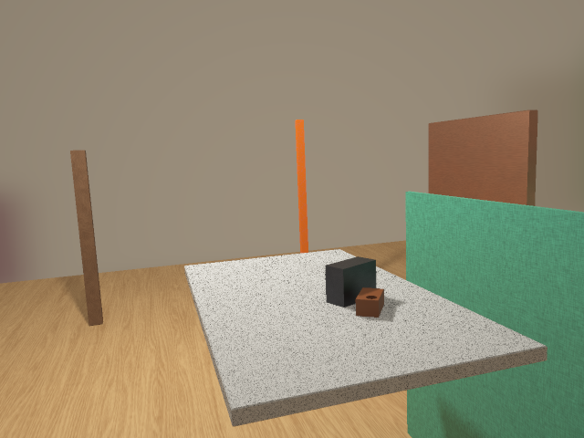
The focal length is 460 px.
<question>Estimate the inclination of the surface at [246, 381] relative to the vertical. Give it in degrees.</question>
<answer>90</answer>
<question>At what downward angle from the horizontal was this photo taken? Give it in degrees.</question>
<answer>8</answer>
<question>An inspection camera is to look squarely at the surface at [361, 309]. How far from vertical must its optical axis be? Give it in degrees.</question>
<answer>90</answer>
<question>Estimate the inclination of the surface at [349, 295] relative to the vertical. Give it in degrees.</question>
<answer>0</answer>
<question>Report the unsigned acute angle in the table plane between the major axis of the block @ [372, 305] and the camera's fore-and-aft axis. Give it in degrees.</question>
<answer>19</answer>
